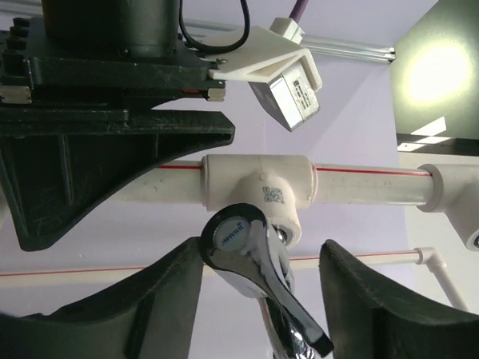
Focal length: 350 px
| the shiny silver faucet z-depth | 13 centimeters |
